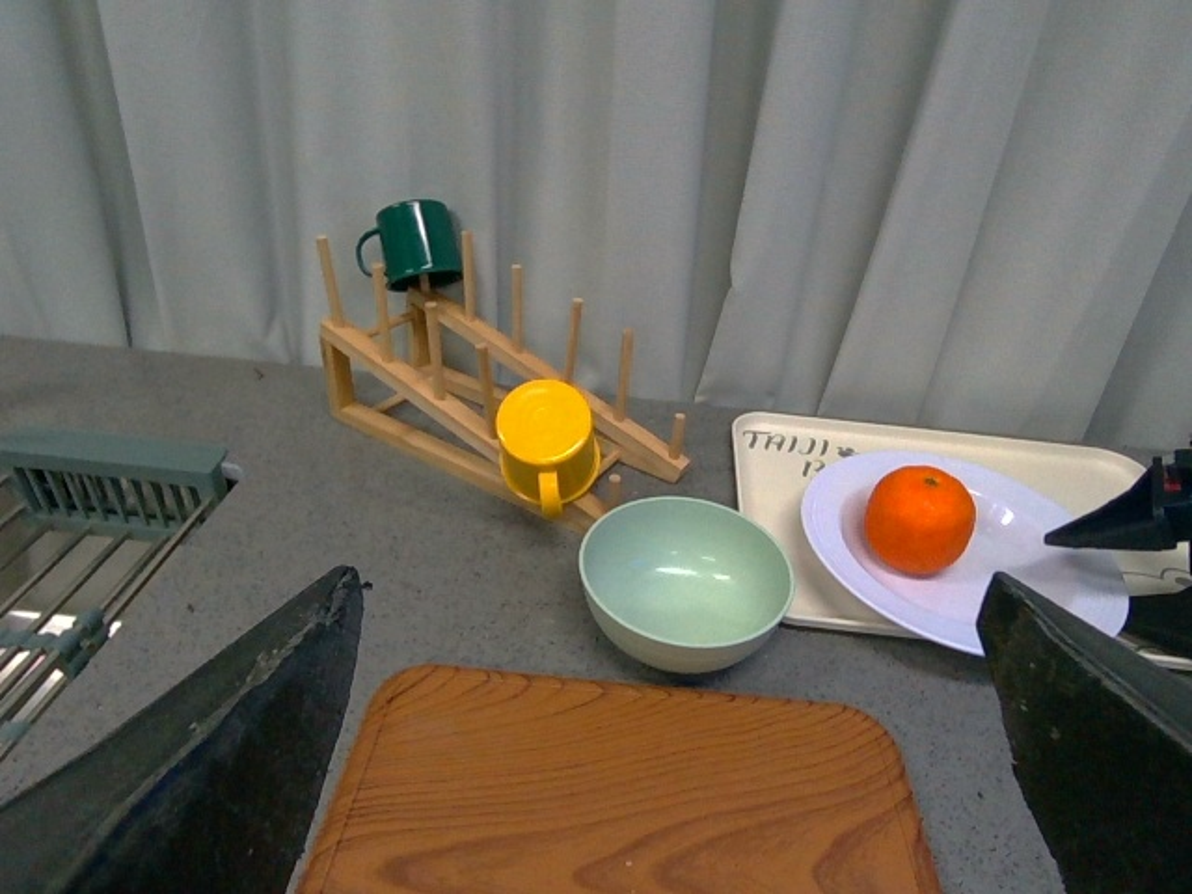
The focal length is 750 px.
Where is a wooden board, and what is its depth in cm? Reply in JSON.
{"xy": [494, 783], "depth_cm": 38.9}
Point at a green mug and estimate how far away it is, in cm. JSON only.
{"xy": [416, 231], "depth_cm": 67.4}
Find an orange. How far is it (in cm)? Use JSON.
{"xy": [921, 513], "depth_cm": 51.7}
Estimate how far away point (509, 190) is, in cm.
68.0
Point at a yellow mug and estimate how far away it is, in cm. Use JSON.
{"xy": [544, 418], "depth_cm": 51.6}
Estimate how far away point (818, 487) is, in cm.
60.7
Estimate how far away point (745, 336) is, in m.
0.714
